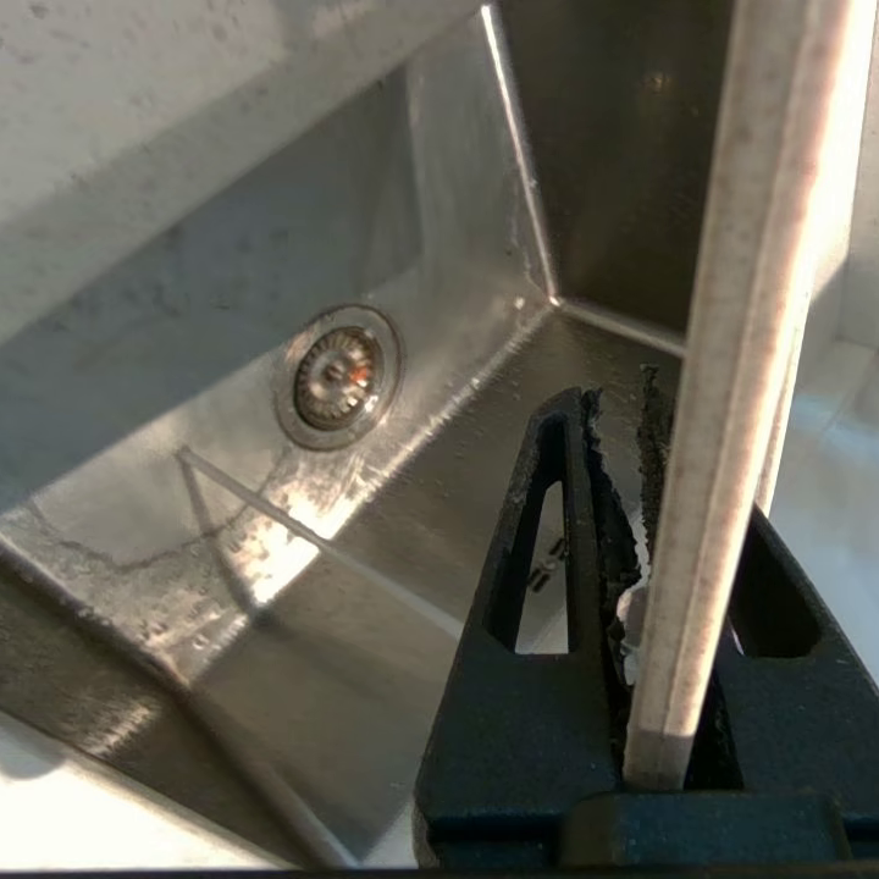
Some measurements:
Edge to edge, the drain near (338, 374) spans 113mm.
